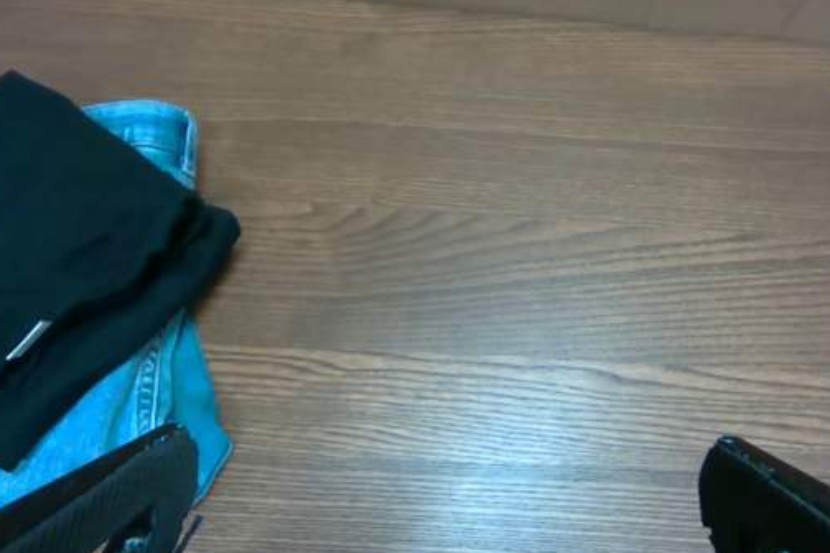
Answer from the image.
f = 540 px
Does the end effector need a leftward or rightward shift to align with the light blue garment at pixel (157, 390)?
left

To center the gripper on the dark garment at pixel (76, 241), go left or right?
left

What's the camera's distance to the dark garment at pixel (76, 241)?
322mm

